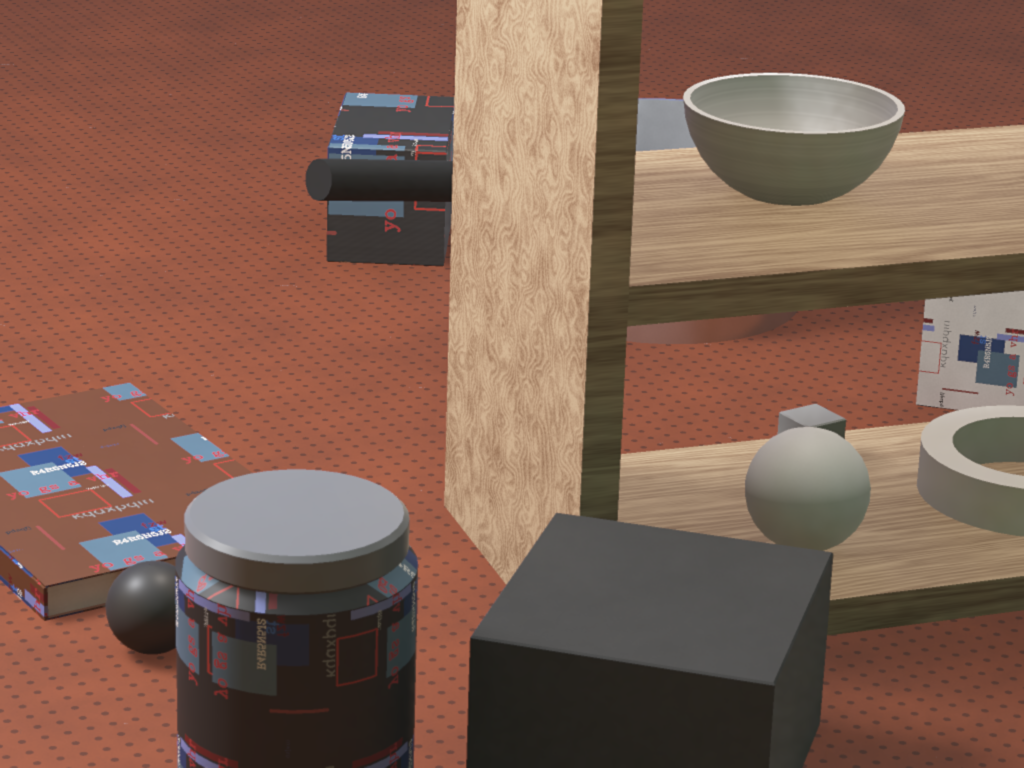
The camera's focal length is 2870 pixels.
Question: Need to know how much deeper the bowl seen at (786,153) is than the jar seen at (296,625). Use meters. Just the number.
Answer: 0.25

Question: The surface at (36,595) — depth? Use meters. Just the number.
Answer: 1.26

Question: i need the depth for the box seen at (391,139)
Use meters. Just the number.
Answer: 1.70

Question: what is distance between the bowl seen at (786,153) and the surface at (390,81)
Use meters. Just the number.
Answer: 0.89

